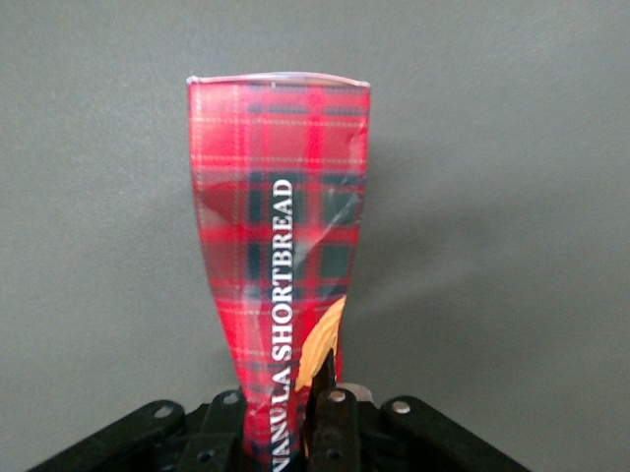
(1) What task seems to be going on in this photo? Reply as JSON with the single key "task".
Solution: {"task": "gripping and holding up a food package"}
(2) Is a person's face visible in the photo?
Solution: No, there is no face.
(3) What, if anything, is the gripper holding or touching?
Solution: A red tartan shortbread package
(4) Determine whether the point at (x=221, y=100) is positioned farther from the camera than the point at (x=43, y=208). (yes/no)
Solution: no
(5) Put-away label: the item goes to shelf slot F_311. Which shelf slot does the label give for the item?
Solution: F_311
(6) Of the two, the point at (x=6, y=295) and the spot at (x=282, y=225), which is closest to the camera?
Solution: the spot at (x=282, y=225)
